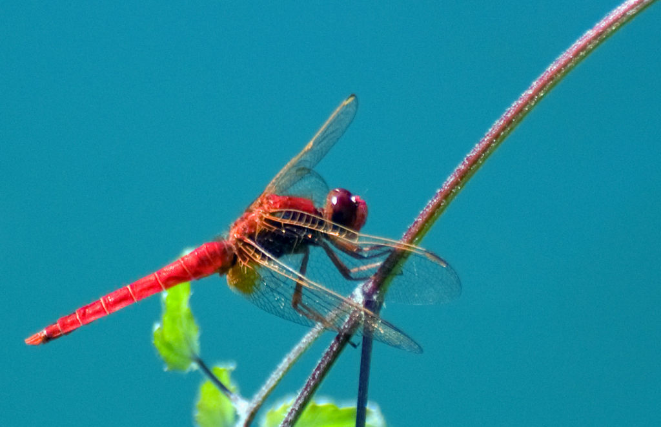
Q: Need depth of the thin stem located at (219, 383) from the camera.
A: roughly 0.105 m
Q: How far into the scene is the surface at (258, 248), counting from the camera?
A: roughly 0.111 m
Q: Tell me the distance from the camera to the green leaf located at (177, 330).
A: roughly 0.108 m
Q: Could you estimate how far the red dragonfly located at (290, 250) is from the camera?
A: roughly 0.111 m
Q: What is the direct line distance between the green leaf located at (177, 330) and the thin stem located at (219, 383)?
A: roughly 0.008 m
Q: How far is the surface at (357, 243) from me, looking through this camera?
A: roughly 0.106 m
